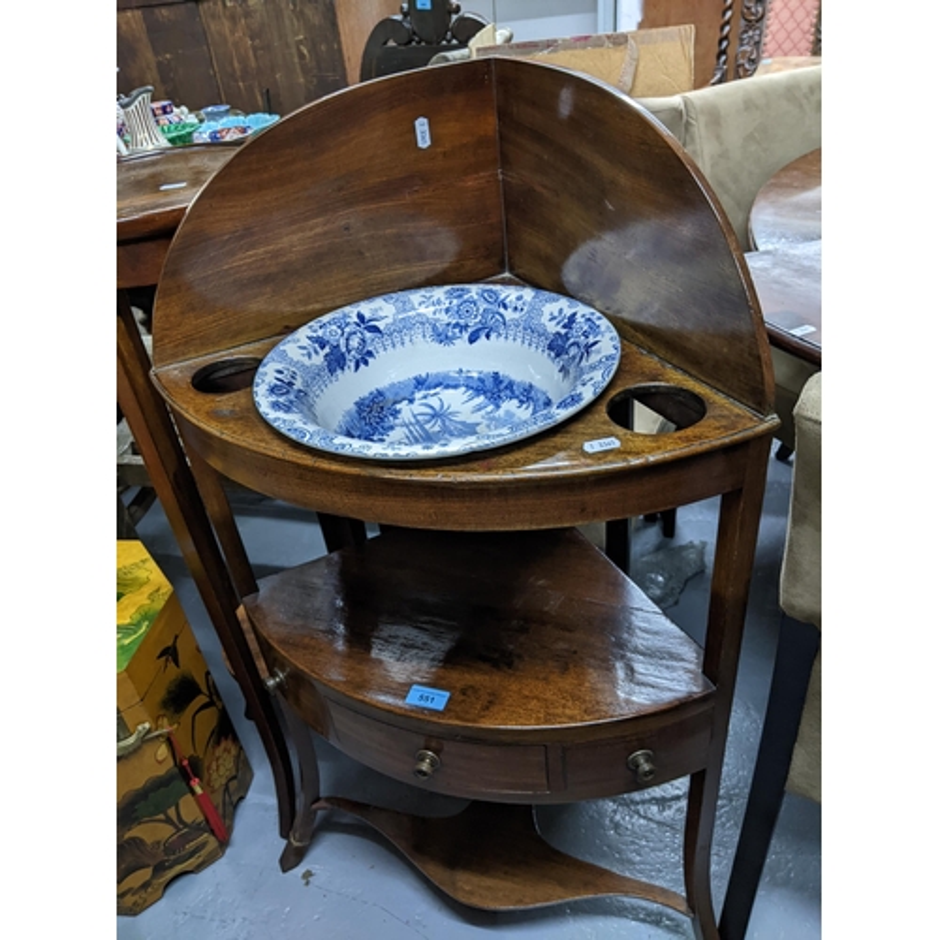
Between the wooden table leg near (196, 540) and the spot at (452, 239), the distance is 47.7 centimeters.
As far as I can tell, the wooden table leg near (196, 540) is 131.9 centimeters from the camera.
Comparing how far the ceramic ornament in background near (141, 121) and the lower shelf of washstand near (485, 664) are from the camera, the farther is the ceramic ornament in background.
In camera coordinates, the blue and white ceramic bowl near (438, 371) has a depth of 109.3 centimeters.
